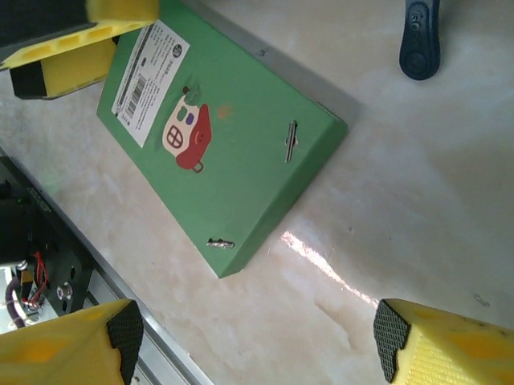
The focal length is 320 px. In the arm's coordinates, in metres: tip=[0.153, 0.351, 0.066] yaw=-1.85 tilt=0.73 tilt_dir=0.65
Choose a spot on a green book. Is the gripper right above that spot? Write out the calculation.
Green book: pixel (217, 152)
Going straight down, the gripper lands at: (332, 272)
Gap right in the image ≈ -0.052 m
Gap up in the image ≈ 0.054 m
Image right, in the arm's axes = (cos(yaw), sin(yaw)) = (cos(-1.85), sin(-1.85)) = (-0.276, -0.961)
Image up, in the arm's axes = (-sin(yaw), cos(yaw)) = (0.961, -0.276)
Move = gap right · image right + gap up · image up = -0.052 · (-0.276, -0.961) + 0.054 · (0.961, -0.276) = (0.066, 0.035) m
New position = tip + move = (0.153, 0.351) + (0.066, 0.035) = (0.219, 0.386) m
Distance to move = √(0.066² + 0.035²) = 0.075 m
Lined up (within 0.02 m)? 0.075 ≥ 0.02, so no
